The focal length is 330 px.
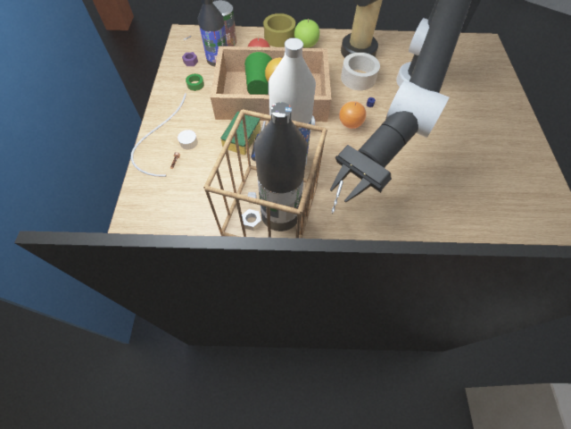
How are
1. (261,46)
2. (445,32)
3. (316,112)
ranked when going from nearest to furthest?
1. (445,32)
2. (316,112)
3. (261,46)

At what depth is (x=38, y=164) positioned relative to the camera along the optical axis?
87.6 centimetres

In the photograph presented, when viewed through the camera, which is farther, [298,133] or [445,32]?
[445,32]

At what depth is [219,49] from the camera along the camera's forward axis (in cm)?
91.3

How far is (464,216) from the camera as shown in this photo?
758 millimetres

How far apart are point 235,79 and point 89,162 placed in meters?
0.565

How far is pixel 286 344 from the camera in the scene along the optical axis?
133.6cm

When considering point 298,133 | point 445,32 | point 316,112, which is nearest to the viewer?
point 298,133

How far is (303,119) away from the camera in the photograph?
25.75 inches

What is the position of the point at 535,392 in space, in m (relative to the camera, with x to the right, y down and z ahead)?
(0.737, 0.524, 0.981)

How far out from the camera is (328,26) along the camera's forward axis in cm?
252.7

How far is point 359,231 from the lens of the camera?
736mm

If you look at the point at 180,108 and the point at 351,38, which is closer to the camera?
the point at 180,108

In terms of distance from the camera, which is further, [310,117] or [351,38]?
[351,38]

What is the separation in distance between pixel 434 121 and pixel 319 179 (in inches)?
11.06

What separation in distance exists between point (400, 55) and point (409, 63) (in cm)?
9.1

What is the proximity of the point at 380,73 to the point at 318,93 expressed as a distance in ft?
0.682

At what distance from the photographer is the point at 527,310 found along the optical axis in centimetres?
76.9

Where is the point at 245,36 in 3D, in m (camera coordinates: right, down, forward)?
(-0.127, -0.569, 1.065)

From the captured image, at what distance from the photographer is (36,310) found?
2.903 feet

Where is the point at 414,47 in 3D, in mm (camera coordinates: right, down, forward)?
(331, -427, 854)

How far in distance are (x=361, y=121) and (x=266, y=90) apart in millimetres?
265

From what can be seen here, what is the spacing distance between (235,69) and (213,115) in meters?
0.179
